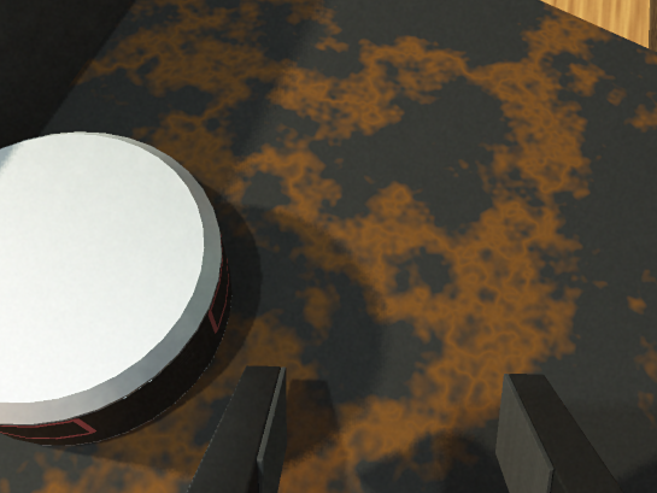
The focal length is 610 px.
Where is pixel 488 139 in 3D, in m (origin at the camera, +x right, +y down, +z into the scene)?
(0.060, -0.040, 0.225)

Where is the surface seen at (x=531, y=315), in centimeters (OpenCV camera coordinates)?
(6.5, 2.2, 19.2)

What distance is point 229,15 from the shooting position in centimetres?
25.1

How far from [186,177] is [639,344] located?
5.83 inches

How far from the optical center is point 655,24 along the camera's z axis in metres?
1.321

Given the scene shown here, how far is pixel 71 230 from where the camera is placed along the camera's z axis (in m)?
0.161

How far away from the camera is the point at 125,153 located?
17.4 cm

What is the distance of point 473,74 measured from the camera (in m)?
0.241

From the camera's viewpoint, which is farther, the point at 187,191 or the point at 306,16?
the point at 306,16

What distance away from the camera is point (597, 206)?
21.3cm

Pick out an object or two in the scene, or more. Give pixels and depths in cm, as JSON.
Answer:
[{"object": "can", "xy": [84, 287], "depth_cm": 15.4}]

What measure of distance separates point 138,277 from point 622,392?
0.145 metres

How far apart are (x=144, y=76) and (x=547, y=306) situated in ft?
0.554

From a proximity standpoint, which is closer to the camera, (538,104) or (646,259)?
(646,259)

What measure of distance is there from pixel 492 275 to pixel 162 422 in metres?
0.112

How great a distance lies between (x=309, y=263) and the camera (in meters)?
0.198

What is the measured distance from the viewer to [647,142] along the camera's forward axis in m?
0.227

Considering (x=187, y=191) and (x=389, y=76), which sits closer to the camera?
(x=187, y=191)
